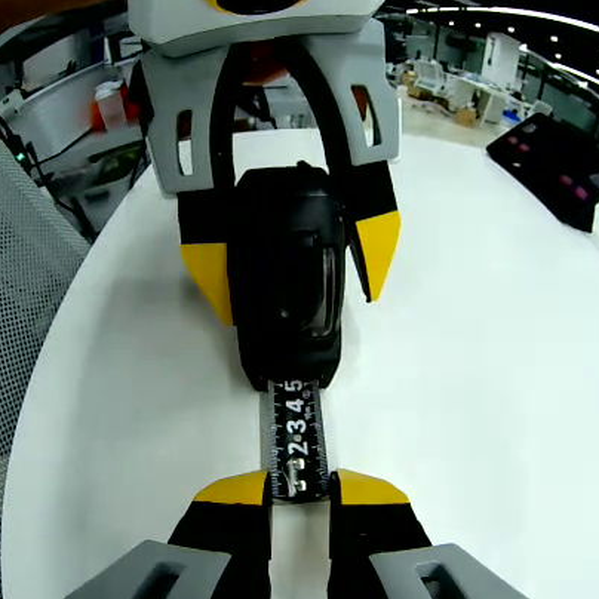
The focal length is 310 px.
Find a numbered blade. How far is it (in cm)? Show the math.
Pixel: (295, 429)
Edge pixels: (269, 444), (324, 438)
Size in the image = √((324 - 269)² + (444 - 438)²) = 55 px
Real size ≈ 2.3 cm
Depth = focal length × real size / size in the image = 310 × 2.3 / 55 = 13.0 cm
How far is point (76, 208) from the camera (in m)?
1.182
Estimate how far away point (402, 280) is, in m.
0.213
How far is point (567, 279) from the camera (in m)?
0.217
